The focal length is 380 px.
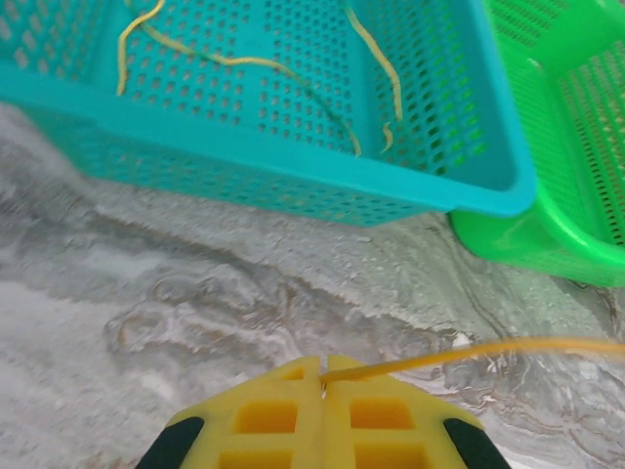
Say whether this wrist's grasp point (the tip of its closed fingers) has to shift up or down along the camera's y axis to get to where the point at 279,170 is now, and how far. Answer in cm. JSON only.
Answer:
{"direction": "up", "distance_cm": 5.8}

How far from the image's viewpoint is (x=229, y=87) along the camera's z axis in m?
0.271

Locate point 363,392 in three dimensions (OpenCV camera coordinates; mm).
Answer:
(9, 30, 72)

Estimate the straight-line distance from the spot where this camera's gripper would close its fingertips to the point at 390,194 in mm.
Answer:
85

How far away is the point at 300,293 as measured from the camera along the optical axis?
0.772ft

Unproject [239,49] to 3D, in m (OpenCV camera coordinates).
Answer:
(-0.059, -0.141, 0.289)

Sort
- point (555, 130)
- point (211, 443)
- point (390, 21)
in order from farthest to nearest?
point (555, 130)
point (390, 21)
point (211, 443)

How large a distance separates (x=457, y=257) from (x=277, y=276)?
0.152 metres

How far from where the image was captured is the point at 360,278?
0.844ft

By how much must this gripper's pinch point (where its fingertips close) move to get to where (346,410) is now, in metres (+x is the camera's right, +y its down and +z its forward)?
(0.004, -0.004, -0.026)

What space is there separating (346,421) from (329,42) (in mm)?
340

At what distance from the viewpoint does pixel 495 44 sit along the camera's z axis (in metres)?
0.242

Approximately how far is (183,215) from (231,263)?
0.040 metres

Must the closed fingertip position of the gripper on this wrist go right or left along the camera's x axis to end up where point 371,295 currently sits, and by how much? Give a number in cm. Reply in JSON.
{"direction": "right", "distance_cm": 3.5}

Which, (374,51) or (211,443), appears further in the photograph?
(374,51)

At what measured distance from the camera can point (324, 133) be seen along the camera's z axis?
0.290 meters

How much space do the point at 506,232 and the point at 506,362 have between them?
0.099 meters

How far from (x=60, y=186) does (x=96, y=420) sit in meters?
0.120

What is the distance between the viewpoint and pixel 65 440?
0.162 m

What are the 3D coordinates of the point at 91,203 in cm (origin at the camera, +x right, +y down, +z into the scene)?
(-12.2, -1.7, 20.5)

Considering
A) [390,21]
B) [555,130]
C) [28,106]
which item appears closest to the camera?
[28,106]

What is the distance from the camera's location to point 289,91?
293 mm

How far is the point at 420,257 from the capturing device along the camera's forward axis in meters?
0.287

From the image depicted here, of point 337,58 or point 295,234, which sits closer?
point 295,234

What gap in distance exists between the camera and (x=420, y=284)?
0.908 feet

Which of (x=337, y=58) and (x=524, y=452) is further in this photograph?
(x=337, y=58)

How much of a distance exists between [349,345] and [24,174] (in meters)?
0.202
